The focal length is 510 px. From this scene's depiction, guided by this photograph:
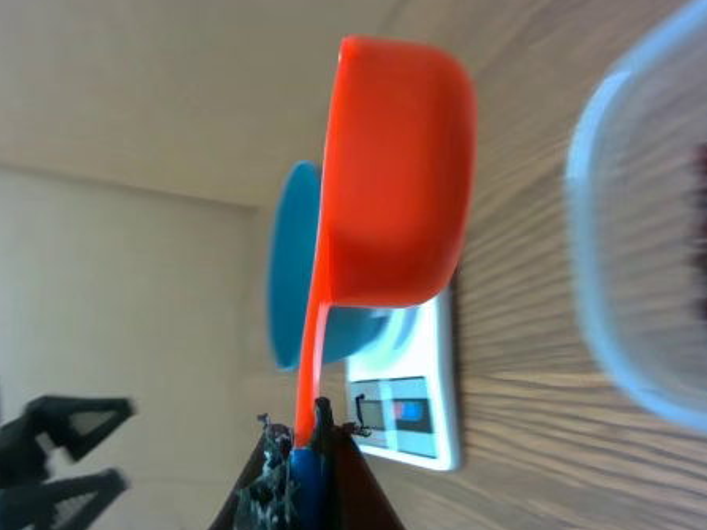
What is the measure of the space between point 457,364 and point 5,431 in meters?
0.35

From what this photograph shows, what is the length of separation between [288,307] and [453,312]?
16.5 cm

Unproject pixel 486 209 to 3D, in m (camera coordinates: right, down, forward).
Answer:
(0.089, -0.037, 0.352)

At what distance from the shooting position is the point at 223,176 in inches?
40.13

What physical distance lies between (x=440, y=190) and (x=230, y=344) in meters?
1.11

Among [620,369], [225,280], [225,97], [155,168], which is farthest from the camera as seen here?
[225,280]

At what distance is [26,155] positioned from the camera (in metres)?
0.95

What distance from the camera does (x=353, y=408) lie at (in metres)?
0.47

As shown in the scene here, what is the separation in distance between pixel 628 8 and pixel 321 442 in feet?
0.91

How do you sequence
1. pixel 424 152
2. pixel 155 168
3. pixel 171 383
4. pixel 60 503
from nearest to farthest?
pixel 424 152, pixel 60 503, pixel 155 168, pixel 171 383

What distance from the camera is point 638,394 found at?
0.23m

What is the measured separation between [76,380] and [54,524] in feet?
2.50

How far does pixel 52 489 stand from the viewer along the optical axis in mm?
331

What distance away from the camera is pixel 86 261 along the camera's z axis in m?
1.04

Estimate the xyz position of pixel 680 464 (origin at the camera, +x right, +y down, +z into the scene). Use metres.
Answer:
(0.131, 0.080, 0.212)

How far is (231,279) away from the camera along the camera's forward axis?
1.17 meters

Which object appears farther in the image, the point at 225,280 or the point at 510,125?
the point at 225,280

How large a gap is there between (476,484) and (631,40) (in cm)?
26.5

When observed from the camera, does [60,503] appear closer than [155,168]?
Yes

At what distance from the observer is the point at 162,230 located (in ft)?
3.64

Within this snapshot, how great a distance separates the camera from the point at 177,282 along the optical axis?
111.7cm

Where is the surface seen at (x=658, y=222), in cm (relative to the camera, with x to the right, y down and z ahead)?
(13.3, -1.9, 23.2)

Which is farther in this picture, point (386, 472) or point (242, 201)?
point (242, 201)
